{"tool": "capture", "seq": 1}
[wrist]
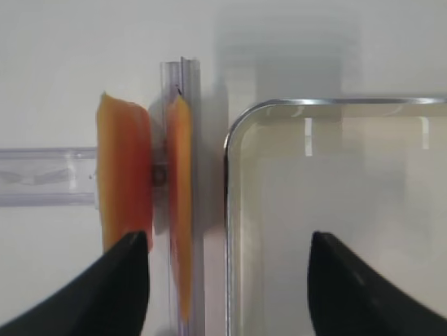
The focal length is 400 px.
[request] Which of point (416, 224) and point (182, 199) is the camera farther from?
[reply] Point (416, 224)
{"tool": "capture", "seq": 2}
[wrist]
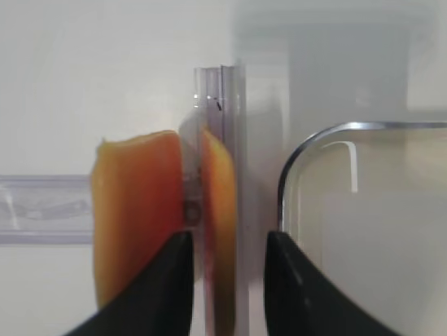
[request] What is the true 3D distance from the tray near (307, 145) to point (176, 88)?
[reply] 6cm
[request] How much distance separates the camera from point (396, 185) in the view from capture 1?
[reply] 25cm
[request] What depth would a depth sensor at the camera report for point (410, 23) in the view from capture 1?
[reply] 23cm
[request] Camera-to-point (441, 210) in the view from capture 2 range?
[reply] 18cm
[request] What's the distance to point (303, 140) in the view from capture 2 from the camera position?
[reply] 18cm
